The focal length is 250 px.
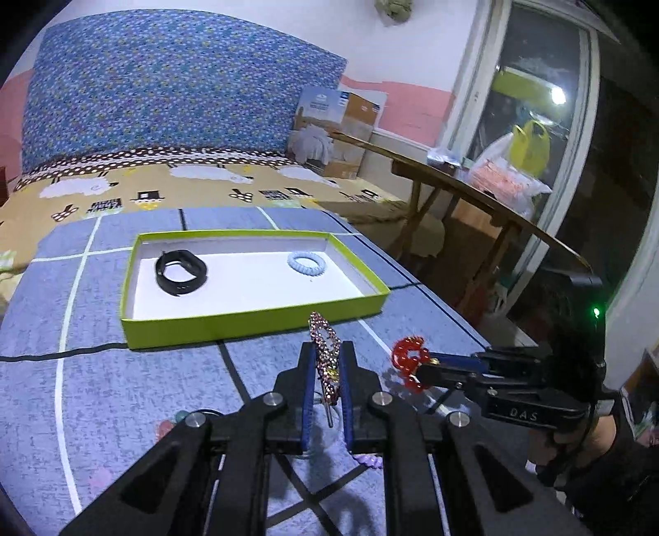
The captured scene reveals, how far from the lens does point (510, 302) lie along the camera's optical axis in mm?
1115

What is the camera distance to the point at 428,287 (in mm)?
1340

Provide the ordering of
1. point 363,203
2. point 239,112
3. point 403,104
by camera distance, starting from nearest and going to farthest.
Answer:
point 363,203 → point 239,112 → point 403,104

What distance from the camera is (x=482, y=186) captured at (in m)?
0.61

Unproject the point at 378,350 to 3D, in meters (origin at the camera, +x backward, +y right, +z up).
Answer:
(-0.254, 0.054, -0.070)

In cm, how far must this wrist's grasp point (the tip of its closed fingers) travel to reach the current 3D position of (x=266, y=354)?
9.6

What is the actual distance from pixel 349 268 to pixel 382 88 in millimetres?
1614

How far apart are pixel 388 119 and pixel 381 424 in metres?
1.70

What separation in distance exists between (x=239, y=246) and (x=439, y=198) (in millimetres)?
1230

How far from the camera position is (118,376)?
0.444ft

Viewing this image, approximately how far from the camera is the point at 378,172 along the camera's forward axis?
4.674ft

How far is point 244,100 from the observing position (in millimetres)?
1105

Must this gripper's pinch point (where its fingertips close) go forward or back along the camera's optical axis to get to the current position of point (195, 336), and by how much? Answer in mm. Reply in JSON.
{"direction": "forward", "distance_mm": 55}

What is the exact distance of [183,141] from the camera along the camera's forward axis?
104.5 centimetres

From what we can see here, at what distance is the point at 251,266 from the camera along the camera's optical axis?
30.8 cm

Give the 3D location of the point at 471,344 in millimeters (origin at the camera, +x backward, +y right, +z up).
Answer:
(-310, 207, -86)

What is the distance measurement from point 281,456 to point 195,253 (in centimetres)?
25.6

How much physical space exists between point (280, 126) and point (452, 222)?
1.17m

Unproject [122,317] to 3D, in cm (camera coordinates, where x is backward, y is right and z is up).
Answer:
(-14.5, -15.4, -2.6)

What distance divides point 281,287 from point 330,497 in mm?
225

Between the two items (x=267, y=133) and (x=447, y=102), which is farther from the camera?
(x=267, y=133)

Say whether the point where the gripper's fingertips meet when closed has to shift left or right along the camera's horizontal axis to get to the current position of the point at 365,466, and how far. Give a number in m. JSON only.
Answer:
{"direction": "right", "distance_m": 0.028}

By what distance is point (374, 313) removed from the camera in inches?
11.91

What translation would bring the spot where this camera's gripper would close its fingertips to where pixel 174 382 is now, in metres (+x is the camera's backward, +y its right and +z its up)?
(-0.024, -0.114, -0.040)

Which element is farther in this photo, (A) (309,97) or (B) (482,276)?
(A) (309,97)

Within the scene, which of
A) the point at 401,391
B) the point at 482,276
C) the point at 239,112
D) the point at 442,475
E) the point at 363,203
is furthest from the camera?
the point at 239,112

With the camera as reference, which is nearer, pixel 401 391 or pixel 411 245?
pixel 401 391
